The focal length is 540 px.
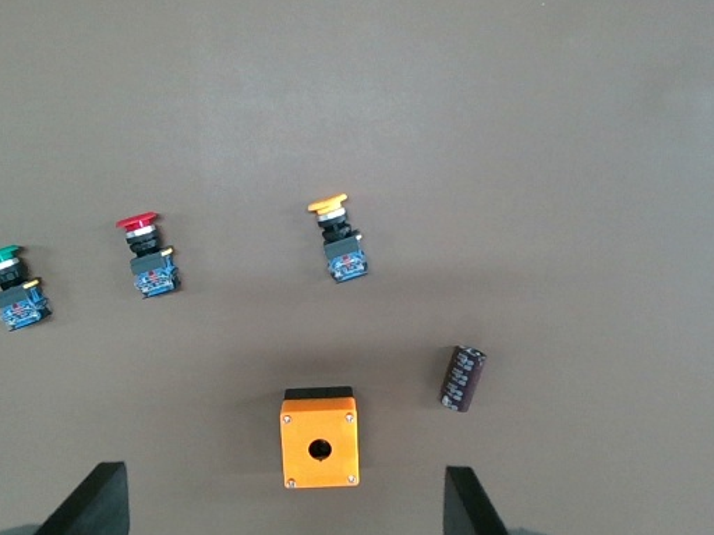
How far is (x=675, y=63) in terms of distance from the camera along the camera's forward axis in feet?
1.75

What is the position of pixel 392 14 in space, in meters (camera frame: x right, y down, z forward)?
(0.033, -0.235, 0.510)

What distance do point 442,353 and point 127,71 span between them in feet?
1.36

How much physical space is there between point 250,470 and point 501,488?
27.4 cm

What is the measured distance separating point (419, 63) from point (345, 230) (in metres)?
0.17

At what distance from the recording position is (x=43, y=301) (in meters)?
0.52

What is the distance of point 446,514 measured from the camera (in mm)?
141

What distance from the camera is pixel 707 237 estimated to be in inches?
22.08

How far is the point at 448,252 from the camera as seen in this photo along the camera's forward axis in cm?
54.6

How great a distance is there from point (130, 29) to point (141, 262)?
218mm

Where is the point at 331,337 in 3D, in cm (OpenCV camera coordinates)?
(-2.7, 7.2, 55.2)

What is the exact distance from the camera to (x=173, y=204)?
1.713 ft

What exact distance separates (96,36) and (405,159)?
31.2 centimetres

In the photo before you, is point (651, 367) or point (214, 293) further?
point (651, 367)

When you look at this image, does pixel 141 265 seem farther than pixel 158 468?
No

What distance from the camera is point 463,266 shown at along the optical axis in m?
0.55

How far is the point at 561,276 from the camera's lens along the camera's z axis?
0.56 metres

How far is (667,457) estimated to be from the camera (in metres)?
0.59

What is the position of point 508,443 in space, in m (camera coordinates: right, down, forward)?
(0.162, 0.190, 0.581)

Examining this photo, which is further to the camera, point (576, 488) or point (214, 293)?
point (576, 488)

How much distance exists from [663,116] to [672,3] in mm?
102
